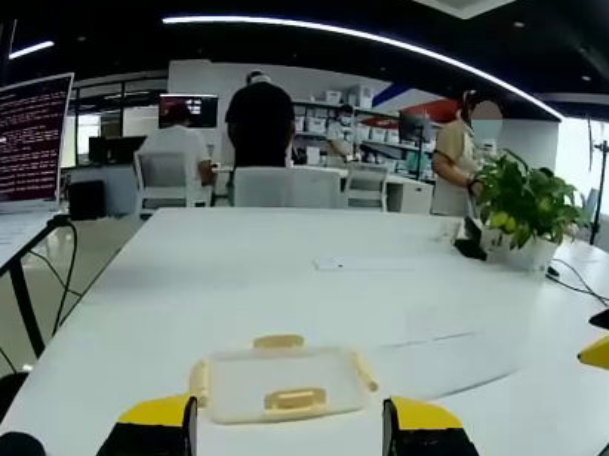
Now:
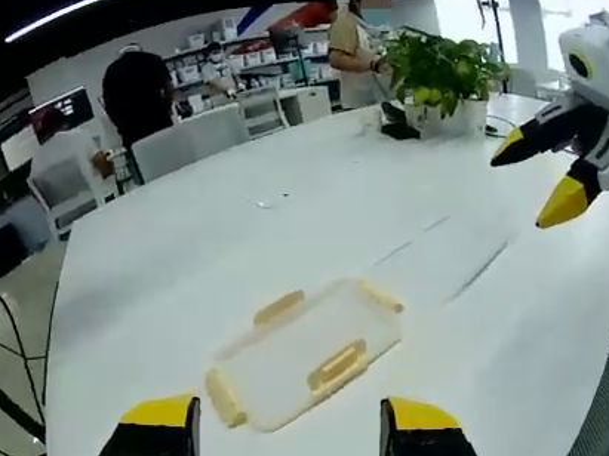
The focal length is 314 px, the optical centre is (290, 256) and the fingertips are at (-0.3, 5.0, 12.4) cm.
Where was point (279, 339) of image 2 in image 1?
[263, 365]
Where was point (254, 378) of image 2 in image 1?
[229, 382]
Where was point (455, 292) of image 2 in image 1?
[438, 394]
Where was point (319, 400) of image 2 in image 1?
[270, 420]
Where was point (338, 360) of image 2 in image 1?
[295, 395]
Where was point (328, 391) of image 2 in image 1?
[280, 417]
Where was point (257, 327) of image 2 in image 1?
[253, 349]
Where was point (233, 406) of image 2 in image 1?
[201, 390]
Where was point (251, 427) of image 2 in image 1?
[205, 412]
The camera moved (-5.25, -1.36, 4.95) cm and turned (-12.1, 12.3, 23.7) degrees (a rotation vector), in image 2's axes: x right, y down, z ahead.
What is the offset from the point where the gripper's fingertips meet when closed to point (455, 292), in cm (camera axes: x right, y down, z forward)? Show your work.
In image 1: (438, 394)
Lens distortion: too large to triangulate
Depth ~ 30.9 cm
Right of the camera ~ 18.1 cm
Down from the camera ~ 4.0 cm
From the fingertips = (right, down, depth) - fingertips = (18.1, 4.0, 30.9) - (-0.3, 5.0, 12.4) = (18.4, -1.0, 18.5) cm
Between the fingers? no
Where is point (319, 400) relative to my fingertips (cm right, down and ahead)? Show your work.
In image 1: (270, 420)
Lens distortion: noticeable, but triangulation still works here
Corrected for the turn = (270, 420) rotated by (12.1, -12.3, -23.7) degrees = (258, 354)
Shift in x = 258 - 319 = -61 px
Pixels from centre = 258 - 290 = -32 px
Depth = (focal length * move right - pixels from centre * move ahead) / shift = (314 * (-5.25) - (-32) * 4.95) / (-61) = (-1648.5 - (-158.4)) / (-61) = -1490.1 / (-61) = 24.4 cm
Right of the camera ~ 2.4 cm
Down from the camera ~ 12.2 cm
From the fingertips = (right, down, depth) - fingertips = (2.4, 12.2, 24.4) - (-0.3, 5.0, 12.4) = (2.7, 7.2, 12.0) cm
Between the fingers? no
